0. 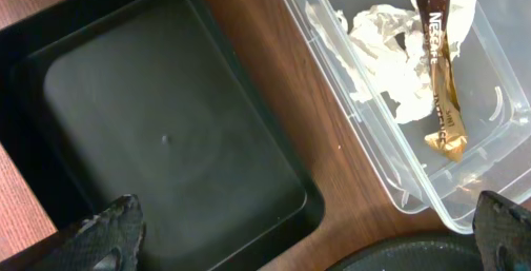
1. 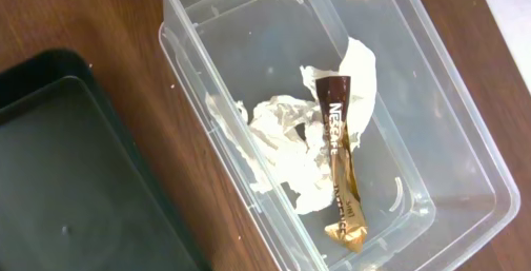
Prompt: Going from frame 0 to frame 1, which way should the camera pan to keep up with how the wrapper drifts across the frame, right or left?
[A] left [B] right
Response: A

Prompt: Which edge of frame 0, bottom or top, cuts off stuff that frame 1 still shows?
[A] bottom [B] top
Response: B

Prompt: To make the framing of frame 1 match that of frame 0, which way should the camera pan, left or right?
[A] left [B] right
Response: A

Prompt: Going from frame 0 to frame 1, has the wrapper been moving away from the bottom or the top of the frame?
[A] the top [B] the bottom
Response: A

